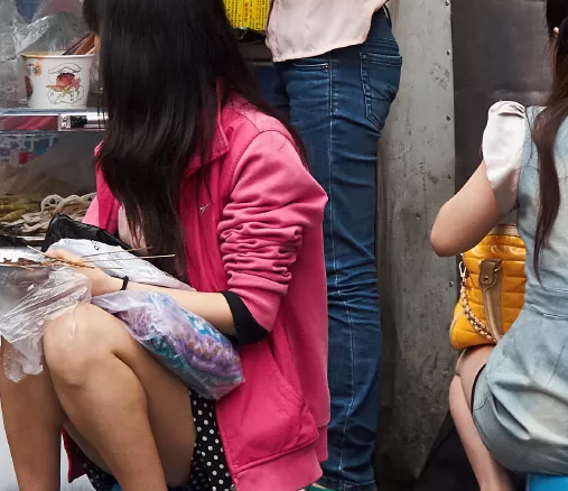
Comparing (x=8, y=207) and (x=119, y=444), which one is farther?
(x=8, y=207)

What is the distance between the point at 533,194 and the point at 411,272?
1.67m

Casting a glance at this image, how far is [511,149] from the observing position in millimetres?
7361

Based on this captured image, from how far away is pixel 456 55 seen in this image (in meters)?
8.89

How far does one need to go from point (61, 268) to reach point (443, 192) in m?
2.52

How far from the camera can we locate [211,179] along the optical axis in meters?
6.83

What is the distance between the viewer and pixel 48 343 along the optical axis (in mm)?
6434

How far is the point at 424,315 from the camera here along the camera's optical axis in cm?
898

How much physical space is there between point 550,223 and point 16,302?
4.24ft

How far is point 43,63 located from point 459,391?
3.42 ft

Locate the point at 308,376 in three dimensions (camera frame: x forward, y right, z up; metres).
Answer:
(6.95, 0.04, -0.23)

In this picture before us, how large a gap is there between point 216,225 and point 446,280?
2154 millimetres

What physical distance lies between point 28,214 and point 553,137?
1.20 metres

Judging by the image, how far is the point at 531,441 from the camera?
725cm

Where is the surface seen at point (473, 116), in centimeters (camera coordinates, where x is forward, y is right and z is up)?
(888, 42, 29)

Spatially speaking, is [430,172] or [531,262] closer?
[531,262]

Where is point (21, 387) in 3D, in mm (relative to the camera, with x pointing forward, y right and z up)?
(6593, -432, -233)

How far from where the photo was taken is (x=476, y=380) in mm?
7719

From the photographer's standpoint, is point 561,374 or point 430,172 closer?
point 561,374

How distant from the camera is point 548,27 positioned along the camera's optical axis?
7985 millimetres

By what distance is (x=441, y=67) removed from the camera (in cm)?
888
